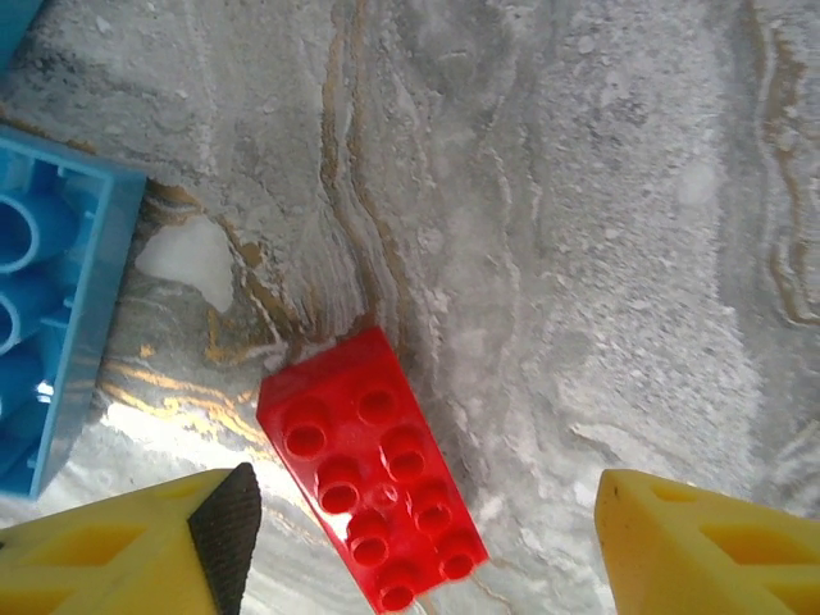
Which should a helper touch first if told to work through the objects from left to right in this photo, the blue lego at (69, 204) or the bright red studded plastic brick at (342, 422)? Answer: the blue lego
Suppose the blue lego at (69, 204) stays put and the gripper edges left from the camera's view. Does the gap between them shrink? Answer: yes
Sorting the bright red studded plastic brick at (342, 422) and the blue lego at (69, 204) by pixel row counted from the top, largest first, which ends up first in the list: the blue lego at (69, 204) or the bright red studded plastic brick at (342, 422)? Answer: the bright red studded plastic brick
